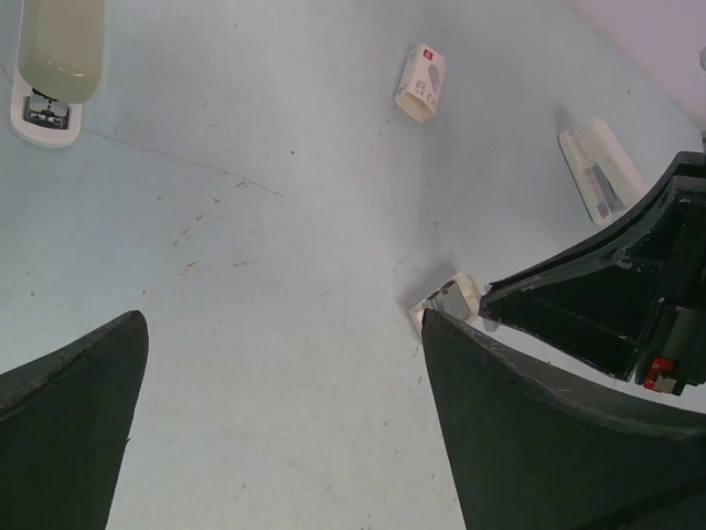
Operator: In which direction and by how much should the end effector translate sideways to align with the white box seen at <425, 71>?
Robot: 0.107 meters to the right
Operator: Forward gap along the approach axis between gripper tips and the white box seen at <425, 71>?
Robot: 0.264 meters
